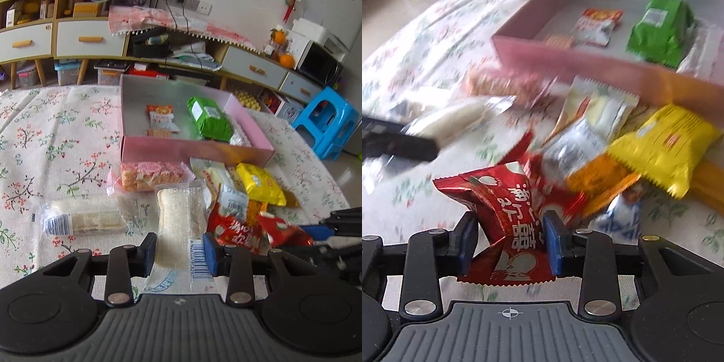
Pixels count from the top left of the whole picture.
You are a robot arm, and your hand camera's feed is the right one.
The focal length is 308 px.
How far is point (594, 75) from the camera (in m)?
0.268
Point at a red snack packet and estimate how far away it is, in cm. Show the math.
Location: (509, 222)
Endpoints: (478, 169), (508, 285)
Apparent size = sqrt((508 - 478)^2 + (285 - 169)^2) = 120 px
Real size: about 5.0 cm
Distance from the camera = focal length * real size / apparent size = 308 * 5.0 / 120 = 12.8 cm
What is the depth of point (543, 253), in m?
0.117
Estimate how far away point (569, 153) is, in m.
0.217
